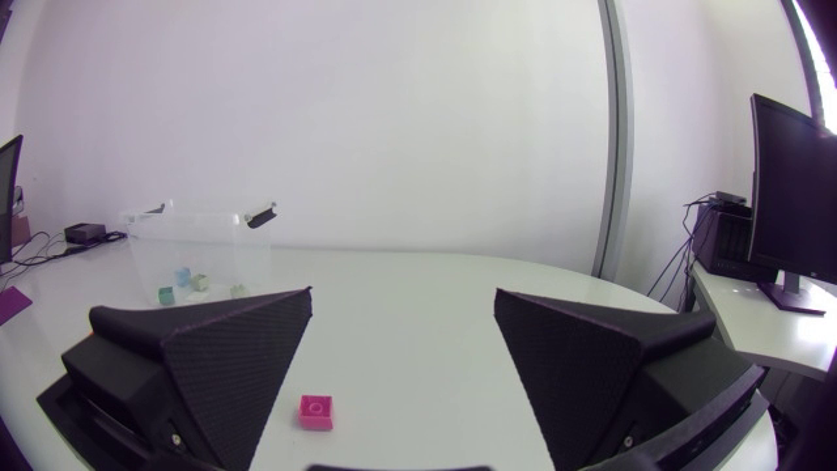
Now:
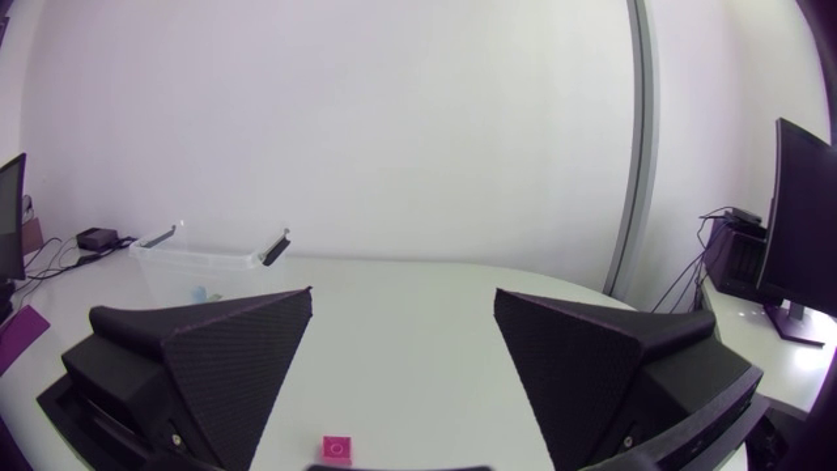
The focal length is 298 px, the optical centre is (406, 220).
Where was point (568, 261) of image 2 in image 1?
[553, 251]
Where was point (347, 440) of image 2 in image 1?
[327, 399]
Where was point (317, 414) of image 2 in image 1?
[297, 378]
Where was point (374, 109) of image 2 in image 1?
[360, 103]
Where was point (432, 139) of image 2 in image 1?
[415, 131]
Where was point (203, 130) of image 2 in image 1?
[195, 124]
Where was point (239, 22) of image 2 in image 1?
[235, 23]
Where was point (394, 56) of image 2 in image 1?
[379, 54]
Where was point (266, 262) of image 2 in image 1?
[251, 224]
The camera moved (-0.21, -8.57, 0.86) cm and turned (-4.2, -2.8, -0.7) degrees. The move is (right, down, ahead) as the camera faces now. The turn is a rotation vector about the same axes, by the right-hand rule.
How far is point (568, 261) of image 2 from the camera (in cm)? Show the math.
Match in image 1: (553, 251)
Lens distortion: too large to triangulate
Depth ≈ 83.5 cm
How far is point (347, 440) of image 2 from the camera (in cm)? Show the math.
Match in image 1: (327, 399)
Lens distortion: too large to triangulate
Depth ≈ 26.1 cm
